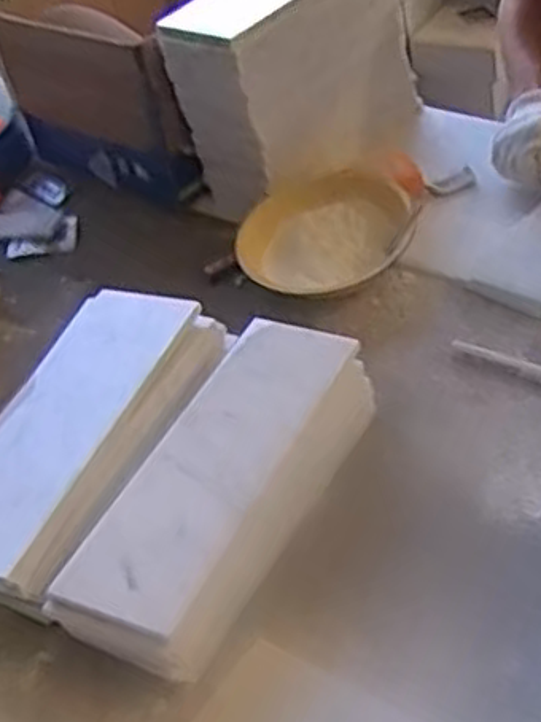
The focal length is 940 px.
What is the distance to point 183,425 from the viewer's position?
29.83 inches

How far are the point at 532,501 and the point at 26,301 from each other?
2.008 feet

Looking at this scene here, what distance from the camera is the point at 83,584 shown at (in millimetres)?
659

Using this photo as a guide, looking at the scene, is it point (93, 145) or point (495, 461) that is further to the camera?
point (93, 145)

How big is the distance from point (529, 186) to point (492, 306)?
171mm

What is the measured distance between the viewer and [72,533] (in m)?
0.716

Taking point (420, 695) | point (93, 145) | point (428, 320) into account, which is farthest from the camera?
point (93, 145)

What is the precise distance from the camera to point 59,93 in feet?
4.184

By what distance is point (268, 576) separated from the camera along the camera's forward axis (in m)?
0.719

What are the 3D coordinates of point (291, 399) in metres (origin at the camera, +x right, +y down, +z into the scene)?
(0.018, 0.032, 0.752)

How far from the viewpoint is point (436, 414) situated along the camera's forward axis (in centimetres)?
83.8

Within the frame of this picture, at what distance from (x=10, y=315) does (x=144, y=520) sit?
454 millimetres

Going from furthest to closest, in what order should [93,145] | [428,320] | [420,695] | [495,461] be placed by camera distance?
1. [93,145]
2. [428,320]
3. [495,461]
4. [420,695]

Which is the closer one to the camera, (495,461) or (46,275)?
(495,461)

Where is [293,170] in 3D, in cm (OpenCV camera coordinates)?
(2.7, -20.8, 104.3)

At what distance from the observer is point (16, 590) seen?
2.236 feet

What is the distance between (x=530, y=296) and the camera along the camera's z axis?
91.2 centimetres

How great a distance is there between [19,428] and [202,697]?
0.258 meters

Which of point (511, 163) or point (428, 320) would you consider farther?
point (511, 163)

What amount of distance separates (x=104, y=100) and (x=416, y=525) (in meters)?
0.809

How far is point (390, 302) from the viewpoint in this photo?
955 mm

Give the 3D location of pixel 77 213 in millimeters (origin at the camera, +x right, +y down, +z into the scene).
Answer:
(-226, -174, 1155)

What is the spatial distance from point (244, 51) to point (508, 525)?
52.7 centimetres
